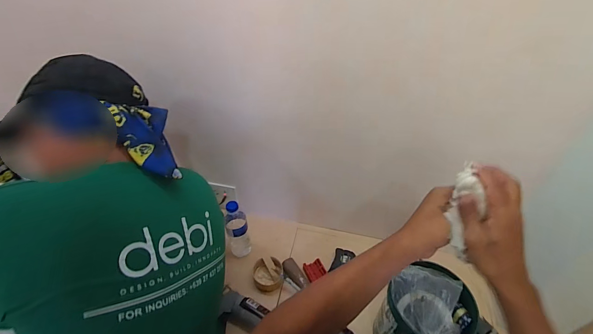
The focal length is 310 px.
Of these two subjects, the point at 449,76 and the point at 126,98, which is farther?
the point at 449,76

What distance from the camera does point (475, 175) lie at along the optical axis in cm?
41.4

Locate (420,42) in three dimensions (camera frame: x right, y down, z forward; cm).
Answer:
(24.3, -24.3, 60.3)

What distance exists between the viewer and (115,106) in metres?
0.52

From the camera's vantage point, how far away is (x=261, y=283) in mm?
832

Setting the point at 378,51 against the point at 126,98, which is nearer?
the point at 126,98

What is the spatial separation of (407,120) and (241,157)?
483 mm

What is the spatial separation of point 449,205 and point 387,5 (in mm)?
393

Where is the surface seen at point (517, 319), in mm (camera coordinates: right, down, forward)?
(265, 184, 372)

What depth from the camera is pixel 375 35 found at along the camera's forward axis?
0.62m

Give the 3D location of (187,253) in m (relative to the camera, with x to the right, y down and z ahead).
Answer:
(-0.185, 0.147, 0.524)

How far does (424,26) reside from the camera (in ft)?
1.94

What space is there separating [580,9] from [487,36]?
0.430 feet

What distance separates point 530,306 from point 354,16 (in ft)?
1.80

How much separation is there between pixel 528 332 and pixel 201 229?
498 mm

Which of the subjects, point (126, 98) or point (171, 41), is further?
point (171, 41)

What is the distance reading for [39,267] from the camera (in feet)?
1.72

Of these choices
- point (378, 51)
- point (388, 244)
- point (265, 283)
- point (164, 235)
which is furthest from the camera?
point (265, 283)

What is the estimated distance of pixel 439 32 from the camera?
590 millimetres

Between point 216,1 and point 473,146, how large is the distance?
0.63m

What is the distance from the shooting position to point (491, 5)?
0.56 metres

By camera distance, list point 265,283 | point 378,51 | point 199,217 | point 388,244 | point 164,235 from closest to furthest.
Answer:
point 388,244
point 164,235
point 199,217
point 378,51
point 265,283

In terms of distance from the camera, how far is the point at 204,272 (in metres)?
0.55
